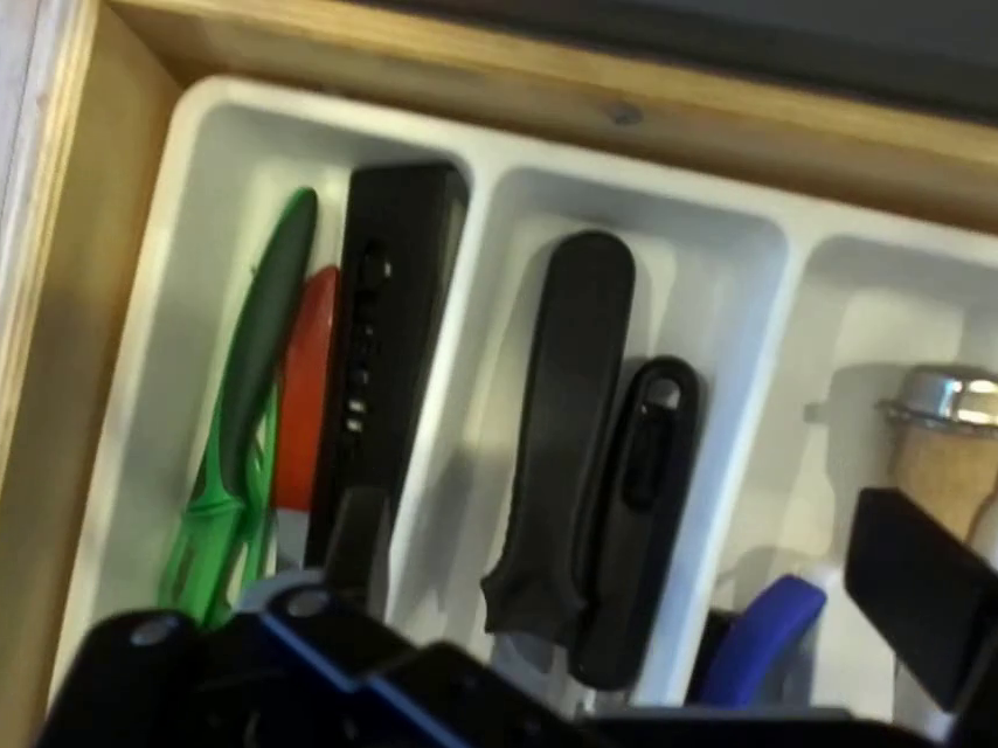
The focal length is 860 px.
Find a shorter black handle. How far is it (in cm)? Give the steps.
Pixel: (652, 454)
Edges: (603, 688), (672, 358)
Size in the image = √((672 − 603)² + (688 − 358)²) = 337 px
Actual size ≈ 11.0 cm
Depth = focal length × actual size ÷ size in the image = 860 × 11.0 ÷ 337 = 28.1 cm
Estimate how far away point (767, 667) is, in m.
0.257
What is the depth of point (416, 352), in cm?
27.3
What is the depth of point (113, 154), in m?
0.243
